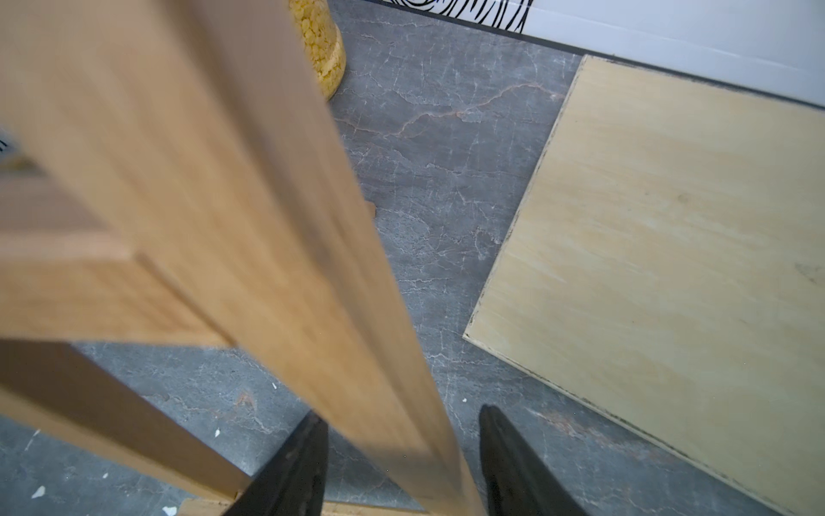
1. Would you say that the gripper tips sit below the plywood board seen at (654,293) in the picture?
Yes.
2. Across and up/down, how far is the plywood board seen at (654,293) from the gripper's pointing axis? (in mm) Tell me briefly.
Go 184 mm to the right and 30 mm down.
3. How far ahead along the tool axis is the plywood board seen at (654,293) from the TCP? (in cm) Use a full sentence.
Along where the gripper points, the separation between its tips and the plywood board seen at (654,293) is 11.9 cm.
